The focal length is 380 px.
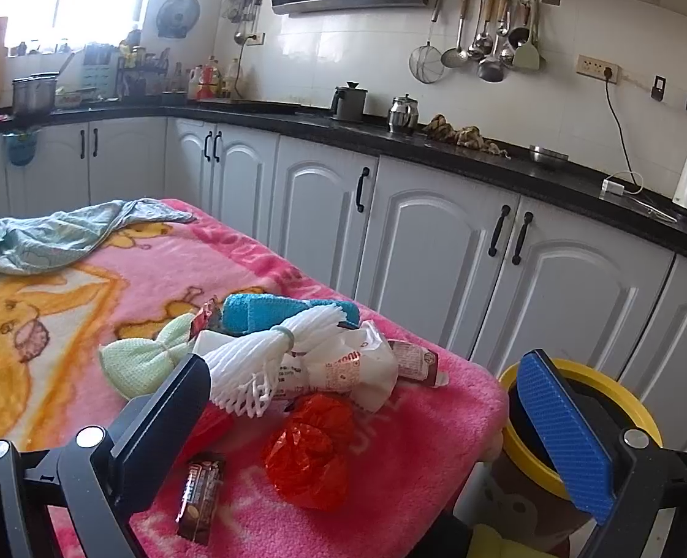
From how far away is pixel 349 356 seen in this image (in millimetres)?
297

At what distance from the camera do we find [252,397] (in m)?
0.237

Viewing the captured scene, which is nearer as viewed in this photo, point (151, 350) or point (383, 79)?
point (151, 350)

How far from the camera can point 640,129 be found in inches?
35.85

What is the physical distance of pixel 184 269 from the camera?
20.36 inches

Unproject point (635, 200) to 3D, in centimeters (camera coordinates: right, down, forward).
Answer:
(80.7, -20.6, 80.1)

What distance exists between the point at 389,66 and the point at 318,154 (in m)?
0.685

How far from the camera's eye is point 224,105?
1.387 metres

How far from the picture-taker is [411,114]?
121.2 cm

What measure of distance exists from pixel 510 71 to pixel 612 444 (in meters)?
1.452

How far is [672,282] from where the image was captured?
1.923 ft

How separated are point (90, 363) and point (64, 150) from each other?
4.809 ft

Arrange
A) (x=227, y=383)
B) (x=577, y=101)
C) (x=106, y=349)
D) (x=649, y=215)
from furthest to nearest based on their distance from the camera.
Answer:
(x=577, y=101) → (x=649, y=215) → (x=106, y=349) → (x=227, y=383)

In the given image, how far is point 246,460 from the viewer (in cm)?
26.4

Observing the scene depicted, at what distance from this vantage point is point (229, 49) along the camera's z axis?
6.537 feet

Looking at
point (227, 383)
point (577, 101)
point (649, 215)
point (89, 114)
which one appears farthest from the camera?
point (89, 114)

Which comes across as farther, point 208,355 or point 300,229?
point 300,229

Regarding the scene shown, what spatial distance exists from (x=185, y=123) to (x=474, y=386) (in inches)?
64.44

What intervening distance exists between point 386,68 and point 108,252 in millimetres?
1381

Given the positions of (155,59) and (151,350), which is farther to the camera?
(155,59)

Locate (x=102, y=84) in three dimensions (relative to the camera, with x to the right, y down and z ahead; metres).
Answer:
(-1.388, -1.071, 1.604)

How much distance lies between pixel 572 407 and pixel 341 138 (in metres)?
1.030

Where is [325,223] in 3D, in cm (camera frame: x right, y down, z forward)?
(-5.5, -17.0, 115.6)
